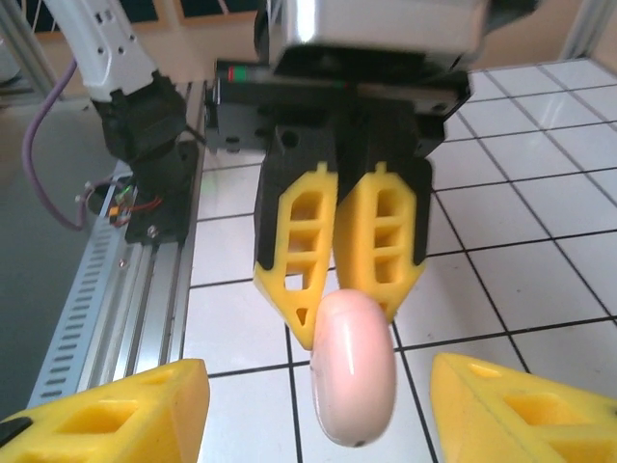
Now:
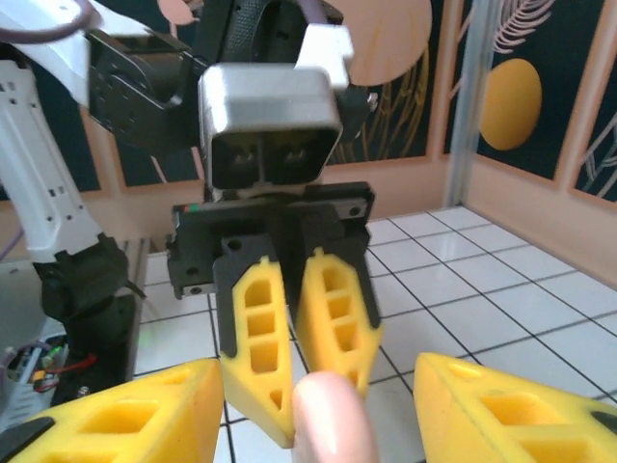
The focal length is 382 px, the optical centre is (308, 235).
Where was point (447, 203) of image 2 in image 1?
[567, 53]
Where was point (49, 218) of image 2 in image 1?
[100, 50]
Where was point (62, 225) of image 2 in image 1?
[113, 58]
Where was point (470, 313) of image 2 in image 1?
[564, 192]
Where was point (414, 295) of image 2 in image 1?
[498, 166]
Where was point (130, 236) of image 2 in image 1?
[194, 77]
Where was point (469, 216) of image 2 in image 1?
[591, 73]
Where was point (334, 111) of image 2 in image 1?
moved
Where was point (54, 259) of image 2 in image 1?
[110, 98]
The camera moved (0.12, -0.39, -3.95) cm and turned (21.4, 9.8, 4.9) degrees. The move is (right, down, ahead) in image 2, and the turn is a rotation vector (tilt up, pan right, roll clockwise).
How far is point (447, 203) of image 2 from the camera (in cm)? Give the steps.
Same point in image 1: (567, 53)
Lens distortion: small
Without the rotation = (567, 53) rotated by (-21.4, -9.8, -4.9) degrees = (454, 201)
Shift in x = 454 − 447 = 7 px, too small to triangulate
Depth by eye ≈ 96.1 cm
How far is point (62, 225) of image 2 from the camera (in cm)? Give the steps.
Same point in image 1: (113, 58)
Lens distortion: small
Without the rotation = (113, 58) rotated by (-21.4, -9.8, -4.9) degrees = (36, 222)
Shift in x = 36 − 62 = -26 px
Pixels from centre = 36 − 308 = -272 px
Depth = (focal length × move right − pixels from centre × move ahead) ÷ shift = (382 × 0.12 − (-272) × (-3.95)) ÷ (-26) = (45.84 − 1074.4) ÷ (-26) = -1028.56 ÷ (-26) = 39.6 cm
